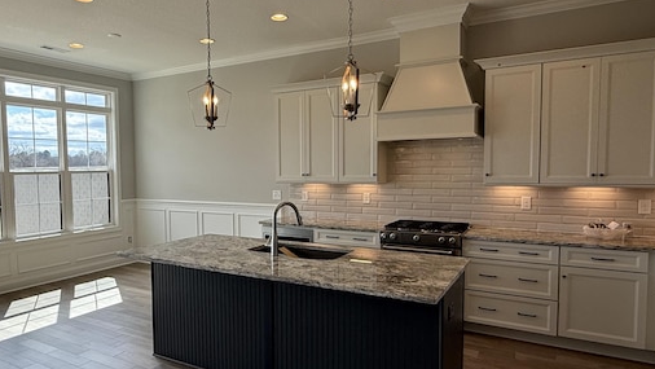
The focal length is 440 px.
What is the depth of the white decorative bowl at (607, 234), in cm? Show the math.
Edge pixels: (582, 233), (631, 234)
Real span ~ 40.2 cm
Span in pixels = sqrt((631 - 582)**2 + (234 - 233)**2) = 49 px
Distance from the camera = focal length * real span / span in pixels = 440 * 40.2 / 49 = 361.0 cm
